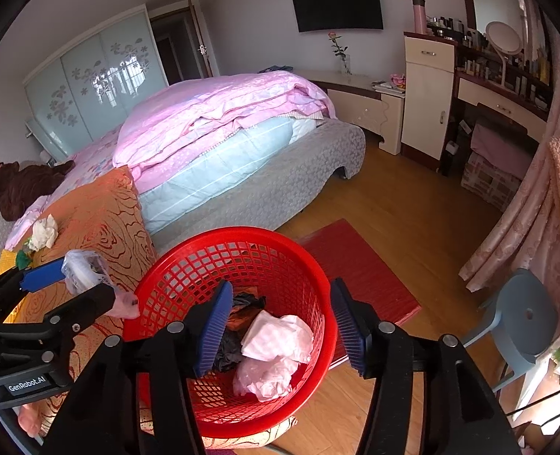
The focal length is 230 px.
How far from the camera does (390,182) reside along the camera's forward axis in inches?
42.39

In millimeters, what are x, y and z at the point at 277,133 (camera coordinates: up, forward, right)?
(362, 823, -11)

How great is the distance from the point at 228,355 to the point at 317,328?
13.9 cm

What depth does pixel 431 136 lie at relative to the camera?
979 mm

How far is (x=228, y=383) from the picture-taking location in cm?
26.8

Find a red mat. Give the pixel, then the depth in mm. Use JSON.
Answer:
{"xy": [357, 270], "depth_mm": 385}

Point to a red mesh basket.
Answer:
[320, 292]

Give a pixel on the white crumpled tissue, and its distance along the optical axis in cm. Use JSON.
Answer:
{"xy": [278, 336], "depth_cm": 22.9}

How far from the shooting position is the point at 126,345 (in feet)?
0.203

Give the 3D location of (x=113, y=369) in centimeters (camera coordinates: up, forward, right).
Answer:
(-4.5, 4.6, -5.3)

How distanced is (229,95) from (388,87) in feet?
3.094

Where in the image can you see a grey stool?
[523,322]

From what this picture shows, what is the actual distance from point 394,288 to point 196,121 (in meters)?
0.736

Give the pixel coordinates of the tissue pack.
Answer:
(83,270)

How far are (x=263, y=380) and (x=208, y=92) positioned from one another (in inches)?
35.76

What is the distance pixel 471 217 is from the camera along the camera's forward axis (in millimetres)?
814

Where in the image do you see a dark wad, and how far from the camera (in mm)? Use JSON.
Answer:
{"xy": [227, 349], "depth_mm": 253}

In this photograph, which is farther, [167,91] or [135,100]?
[135,100]

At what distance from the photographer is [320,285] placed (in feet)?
0.584

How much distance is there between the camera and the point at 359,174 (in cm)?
115.1

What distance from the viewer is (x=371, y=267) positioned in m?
0.382

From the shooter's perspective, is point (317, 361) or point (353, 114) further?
point (353, 114)

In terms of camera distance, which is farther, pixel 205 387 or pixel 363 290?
pixel 363 290
